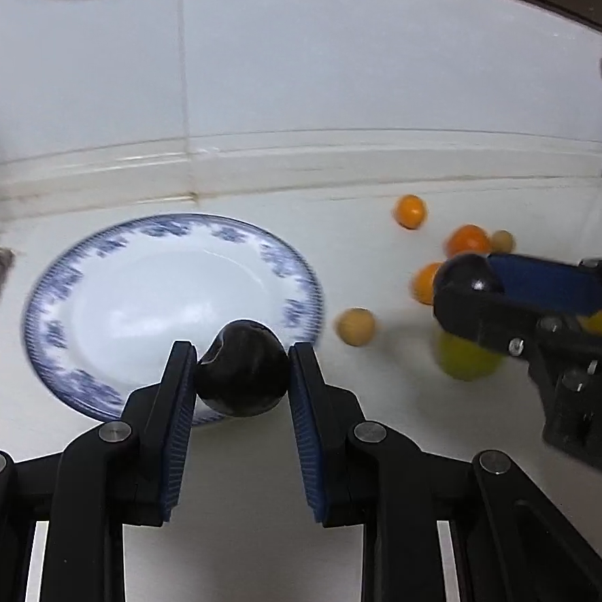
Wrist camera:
hey which is further back, the dark round fruit or the blue-patterned white plate
Answer: blue-patterned white plate
How wide is the dark round fruit where the fingers would close on it? Report lengths in m.
Answer: 0.025
